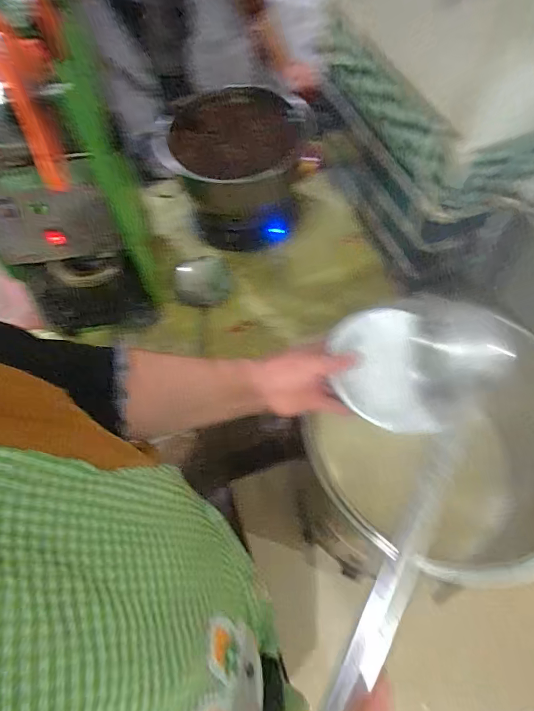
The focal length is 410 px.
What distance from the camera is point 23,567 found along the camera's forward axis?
0.621 ft

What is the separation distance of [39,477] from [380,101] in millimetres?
752

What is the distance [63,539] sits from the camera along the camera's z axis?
0.702ft

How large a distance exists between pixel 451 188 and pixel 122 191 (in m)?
0.513

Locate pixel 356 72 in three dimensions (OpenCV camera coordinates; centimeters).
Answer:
(16.0, -50.7, 74.1)

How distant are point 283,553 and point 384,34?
3.296 feet

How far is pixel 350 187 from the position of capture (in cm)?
93.3

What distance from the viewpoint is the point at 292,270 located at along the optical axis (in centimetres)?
85.6

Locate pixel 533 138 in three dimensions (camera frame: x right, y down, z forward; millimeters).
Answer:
(361, -294, 560)

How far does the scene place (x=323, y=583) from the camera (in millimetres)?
818

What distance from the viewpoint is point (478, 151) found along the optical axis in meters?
0.560

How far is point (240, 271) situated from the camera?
2.826 ft

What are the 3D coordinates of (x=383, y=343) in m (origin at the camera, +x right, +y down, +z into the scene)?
(0.151, -0.016, 0.537)

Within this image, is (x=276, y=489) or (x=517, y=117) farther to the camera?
(x=276, y=489)

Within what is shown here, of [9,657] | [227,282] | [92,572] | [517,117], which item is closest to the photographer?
[9,657]

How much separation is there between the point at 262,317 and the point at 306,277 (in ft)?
0.409

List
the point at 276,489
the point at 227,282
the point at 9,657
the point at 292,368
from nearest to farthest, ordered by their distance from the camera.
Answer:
the point at 9,657
the point at 292,368
the point at 227,282
the point at 276,489

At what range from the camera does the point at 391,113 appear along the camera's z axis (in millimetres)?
689

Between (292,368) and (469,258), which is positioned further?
(469,258)

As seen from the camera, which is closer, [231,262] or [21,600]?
[21,600]

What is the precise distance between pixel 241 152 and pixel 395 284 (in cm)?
48.7

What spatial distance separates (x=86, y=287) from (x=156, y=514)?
556 millimetres

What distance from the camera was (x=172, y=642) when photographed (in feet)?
0.738
